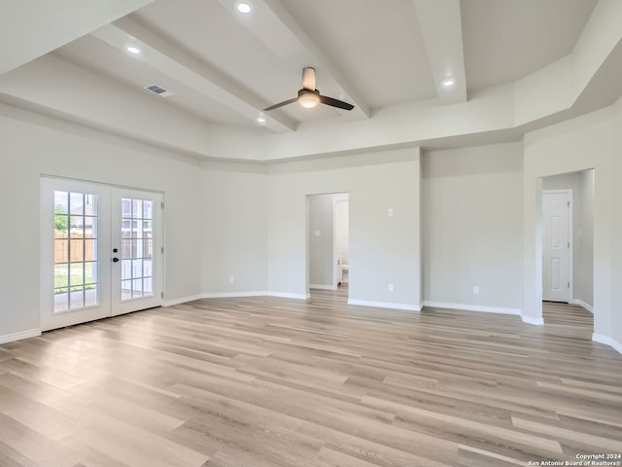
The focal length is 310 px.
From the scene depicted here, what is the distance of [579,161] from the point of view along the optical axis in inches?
156

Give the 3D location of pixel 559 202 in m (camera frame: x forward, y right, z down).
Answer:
(6.15, 4.95, -0.61)

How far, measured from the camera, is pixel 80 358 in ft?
10.7

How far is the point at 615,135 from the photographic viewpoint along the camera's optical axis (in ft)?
11.7

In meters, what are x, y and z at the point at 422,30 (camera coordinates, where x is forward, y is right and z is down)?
(2.98, 1.08, -1.96)

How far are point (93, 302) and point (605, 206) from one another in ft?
23.2

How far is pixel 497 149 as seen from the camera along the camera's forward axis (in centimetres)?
522

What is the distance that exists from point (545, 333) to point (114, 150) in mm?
6855

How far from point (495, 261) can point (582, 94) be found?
8.91 ft

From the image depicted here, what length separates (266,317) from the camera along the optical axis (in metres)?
4.96

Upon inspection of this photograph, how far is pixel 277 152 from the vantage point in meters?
6.27

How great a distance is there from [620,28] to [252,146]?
531cm

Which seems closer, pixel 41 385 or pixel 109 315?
pixel 41 385

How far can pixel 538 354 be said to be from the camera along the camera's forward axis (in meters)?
3.41

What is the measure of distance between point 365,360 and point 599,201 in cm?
349

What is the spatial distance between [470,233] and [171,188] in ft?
18.1

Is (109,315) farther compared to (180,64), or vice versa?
(109,315)

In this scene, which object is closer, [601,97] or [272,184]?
[601,97]

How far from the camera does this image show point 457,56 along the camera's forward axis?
11.3 ft

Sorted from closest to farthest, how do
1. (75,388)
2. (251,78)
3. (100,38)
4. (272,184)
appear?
1. (75,388)
2. (100,38)
3. (251,78)
4. (272,184)

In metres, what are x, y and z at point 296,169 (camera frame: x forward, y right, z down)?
(6.50, -0.30, -1.34)

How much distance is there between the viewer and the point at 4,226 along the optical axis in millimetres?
3721

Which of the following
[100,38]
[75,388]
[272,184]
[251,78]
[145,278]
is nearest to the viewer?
[75,388]
